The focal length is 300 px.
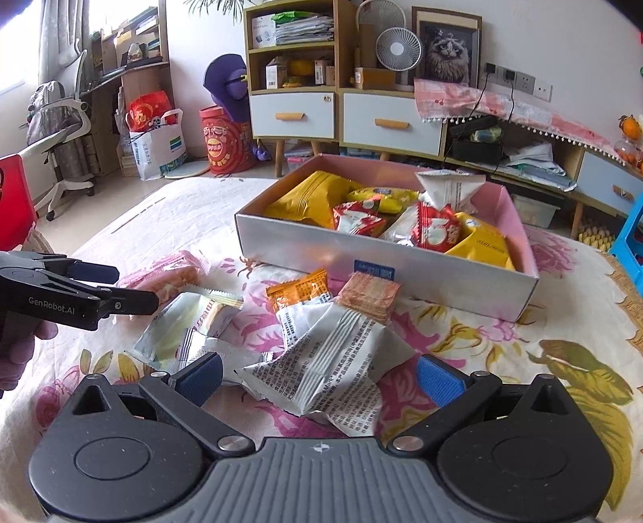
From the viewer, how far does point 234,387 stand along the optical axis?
0.576 ft

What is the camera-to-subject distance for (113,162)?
68.85 inches

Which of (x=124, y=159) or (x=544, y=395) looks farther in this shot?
(x=124, y=159)

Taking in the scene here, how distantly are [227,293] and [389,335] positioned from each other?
5.27 inches

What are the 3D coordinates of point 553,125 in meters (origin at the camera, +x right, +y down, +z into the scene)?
(0.811, -0.558, 0.700)

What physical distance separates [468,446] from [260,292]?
21.2cm

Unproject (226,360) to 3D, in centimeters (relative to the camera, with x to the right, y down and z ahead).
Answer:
(-5.9, 4.6, 17.2)

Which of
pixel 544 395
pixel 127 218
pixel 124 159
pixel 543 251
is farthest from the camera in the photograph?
pixel 124 159

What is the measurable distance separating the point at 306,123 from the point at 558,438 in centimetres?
119.8

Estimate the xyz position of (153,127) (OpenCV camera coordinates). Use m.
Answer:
(-0.912, -0.845, 1.256)

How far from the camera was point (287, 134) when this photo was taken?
1.10m

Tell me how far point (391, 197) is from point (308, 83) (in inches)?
42.60

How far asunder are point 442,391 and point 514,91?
1.35 meters

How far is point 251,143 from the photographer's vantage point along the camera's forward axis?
4.402 feet

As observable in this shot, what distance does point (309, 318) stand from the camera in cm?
20.1

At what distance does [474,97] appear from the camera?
784mm

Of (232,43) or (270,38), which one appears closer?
(270,38)

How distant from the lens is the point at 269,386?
0.14 meters

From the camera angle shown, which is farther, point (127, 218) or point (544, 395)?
point (127, 218)

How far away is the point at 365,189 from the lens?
0.31 meters

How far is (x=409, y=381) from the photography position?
17.3cm

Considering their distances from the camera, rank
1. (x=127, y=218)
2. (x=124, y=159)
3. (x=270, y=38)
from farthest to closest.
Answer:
(x=124, y=159), (x=270, y=38), (x=127, y=218)

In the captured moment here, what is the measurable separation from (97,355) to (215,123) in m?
1.35
